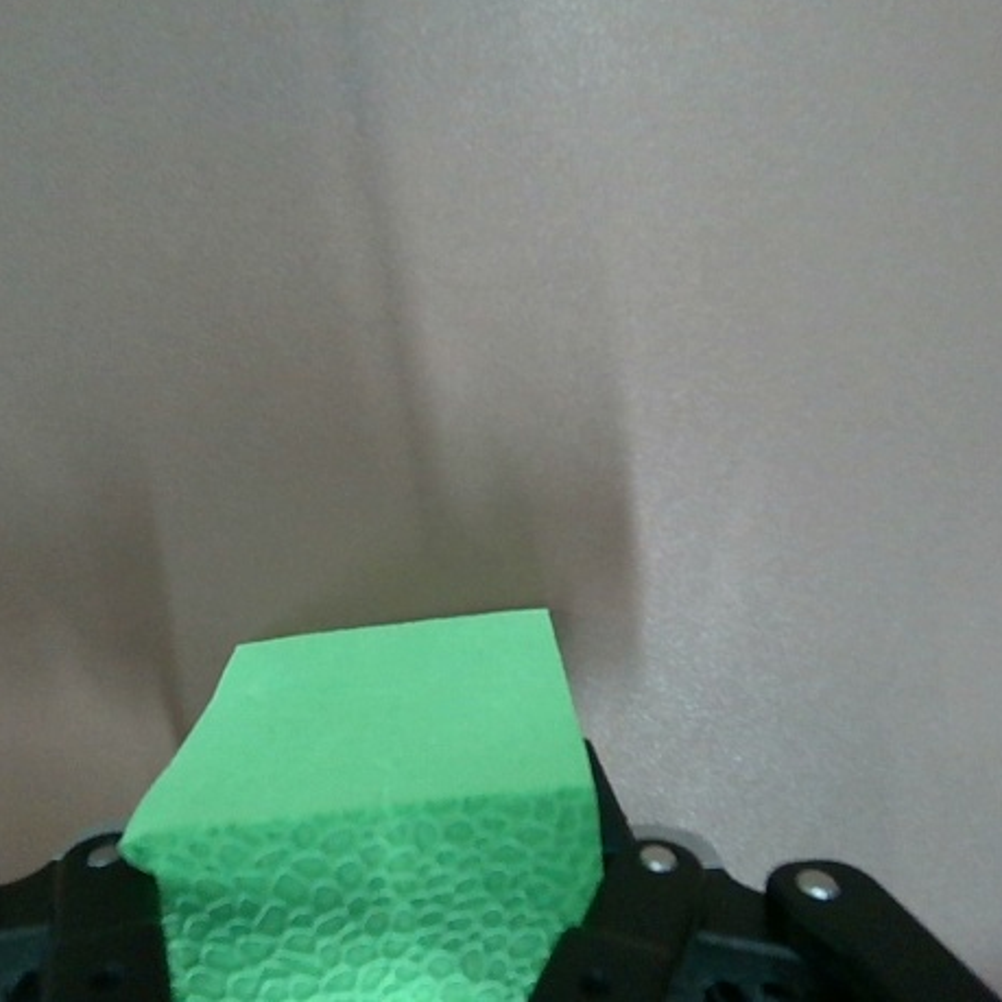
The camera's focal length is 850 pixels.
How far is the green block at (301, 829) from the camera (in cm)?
10.4
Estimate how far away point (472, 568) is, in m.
0.160
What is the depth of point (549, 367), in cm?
15.2
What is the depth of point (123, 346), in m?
0.151
